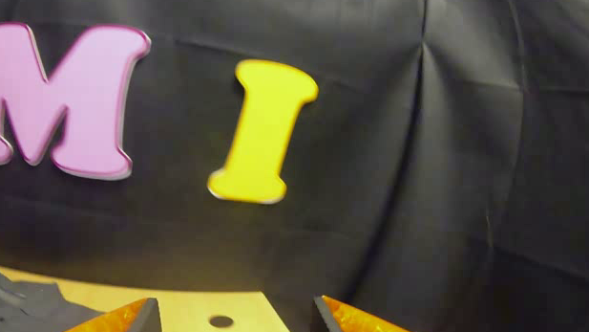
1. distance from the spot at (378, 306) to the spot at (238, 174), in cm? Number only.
49.9
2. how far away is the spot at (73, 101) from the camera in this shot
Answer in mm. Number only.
414
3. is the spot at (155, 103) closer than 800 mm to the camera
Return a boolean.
True
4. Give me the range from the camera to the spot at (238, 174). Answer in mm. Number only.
588
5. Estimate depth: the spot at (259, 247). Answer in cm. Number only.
67.2
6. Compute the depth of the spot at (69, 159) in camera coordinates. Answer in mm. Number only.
436
